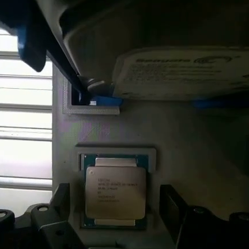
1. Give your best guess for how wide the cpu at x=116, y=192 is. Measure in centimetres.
4.3 centimetres
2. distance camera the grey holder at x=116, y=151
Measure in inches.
6.3 inches
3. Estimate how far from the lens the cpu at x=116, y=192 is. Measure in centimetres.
15.8 centimetres
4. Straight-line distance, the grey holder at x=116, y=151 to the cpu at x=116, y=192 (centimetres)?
2.8 centimetres
